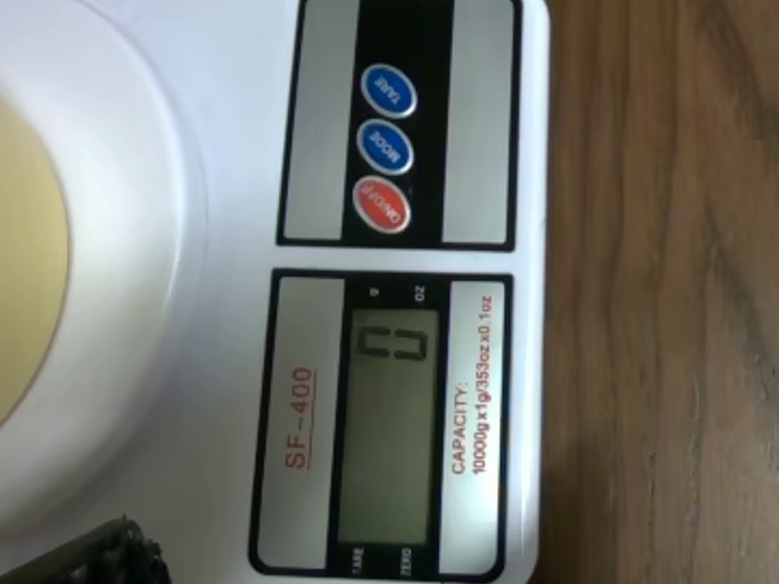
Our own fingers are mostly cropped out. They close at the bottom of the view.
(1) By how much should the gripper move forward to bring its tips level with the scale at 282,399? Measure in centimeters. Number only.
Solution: 6.5
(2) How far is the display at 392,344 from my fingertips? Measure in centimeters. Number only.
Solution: 7.5
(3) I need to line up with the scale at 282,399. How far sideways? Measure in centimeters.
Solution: left 4.8
